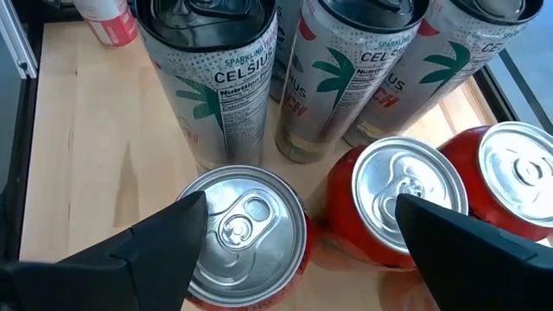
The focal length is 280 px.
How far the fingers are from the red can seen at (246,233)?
2.8 cm
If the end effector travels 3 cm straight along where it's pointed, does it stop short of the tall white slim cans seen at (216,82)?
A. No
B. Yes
A. No
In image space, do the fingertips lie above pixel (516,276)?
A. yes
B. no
A. yes
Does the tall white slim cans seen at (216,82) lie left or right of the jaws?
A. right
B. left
B. left
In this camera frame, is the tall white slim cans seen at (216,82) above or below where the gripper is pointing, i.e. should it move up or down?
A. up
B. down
A. up
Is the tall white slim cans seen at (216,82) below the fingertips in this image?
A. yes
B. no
B. no
